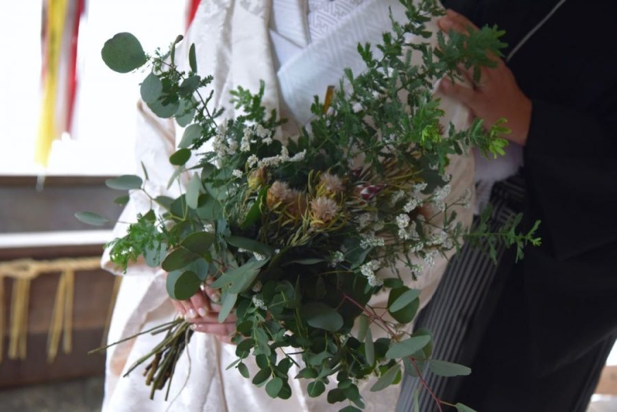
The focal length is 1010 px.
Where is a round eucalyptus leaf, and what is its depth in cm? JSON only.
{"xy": [123, 53], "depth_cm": 121.5}
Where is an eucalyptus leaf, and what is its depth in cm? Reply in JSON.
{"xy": [251, 245], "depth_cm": 124.6}
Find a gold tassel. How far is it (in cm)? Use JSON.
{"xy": [57, 318], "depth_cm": 254.7}
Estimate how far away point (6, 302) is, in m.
2.480
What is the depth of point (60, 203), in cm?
265.7
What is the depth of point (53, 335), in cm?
255.0
